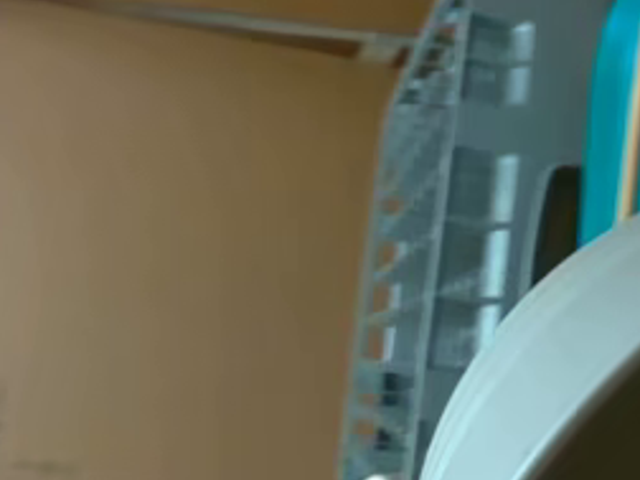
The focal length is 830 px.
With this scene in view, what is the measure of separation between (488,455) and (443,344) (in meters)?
0.485

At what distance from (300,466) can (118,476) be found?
9.15 inches

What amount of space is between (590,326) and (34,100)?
1152 millimetres

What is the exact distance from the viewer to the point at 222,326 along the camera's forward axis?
110.0 centimetres

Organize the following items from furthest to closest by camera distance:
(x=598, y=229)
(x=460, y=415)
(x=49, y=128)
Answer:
1. (x=49, y=128)
2. (x=598, y=229)
3. (x=460, y=415)

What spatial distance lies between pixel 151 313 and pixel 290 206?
0.760 feet

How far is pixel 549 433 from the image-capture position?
0.069 m

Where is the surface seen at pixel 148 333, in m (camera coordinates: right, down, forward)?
(-0.220, 0.125, 1.094)

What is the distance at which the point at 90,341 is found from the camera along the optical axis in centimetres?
108.9

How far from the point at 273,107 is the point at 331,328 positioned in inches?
12.29

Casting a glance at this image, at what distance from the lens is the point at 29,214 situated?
3.664ft

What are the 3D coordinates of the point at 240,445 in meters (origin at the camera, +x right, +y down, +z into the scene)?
(-0.103, 0.270, 1.073)

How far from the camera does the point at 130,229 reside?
1.119m

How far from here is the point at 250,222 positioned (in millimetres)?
1128

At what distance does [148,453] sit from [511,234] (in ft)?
2.217

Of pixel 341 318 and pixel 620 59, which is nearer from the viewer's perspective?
pixel 620 59

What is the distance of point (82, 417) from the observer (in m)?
1.071

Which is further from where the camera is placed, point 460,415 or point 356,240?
point 356,240

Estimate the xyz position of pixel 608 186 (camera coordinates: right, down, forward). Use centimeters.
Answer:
(18.3, -3.3, 51.0)

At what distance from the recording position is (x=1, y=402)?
3.518 ft

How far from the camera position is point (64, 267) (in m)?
1.105

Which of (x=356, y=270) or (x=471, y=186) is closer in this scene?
(x=471, y=186)

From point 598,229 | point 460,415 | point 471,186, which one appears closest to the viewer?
point 460,415
